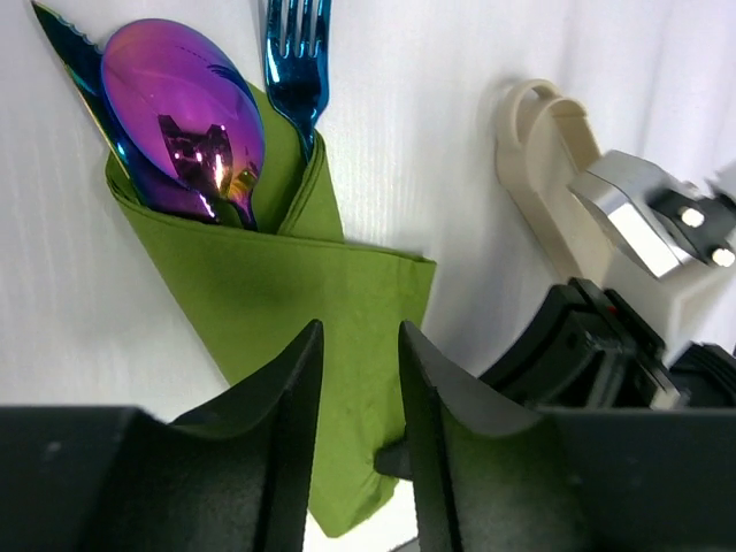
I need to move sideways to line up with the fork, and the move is 0.021 m left.
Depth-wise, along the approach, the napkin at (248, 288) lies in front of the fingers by 0.019 m.
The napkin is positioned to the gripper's left.
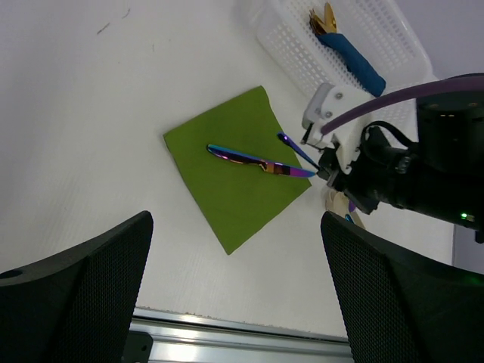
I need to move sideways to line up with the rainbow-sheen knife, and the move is 0.060 m right.
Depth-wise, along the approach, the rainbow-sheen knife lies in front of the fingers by 0.248 m.
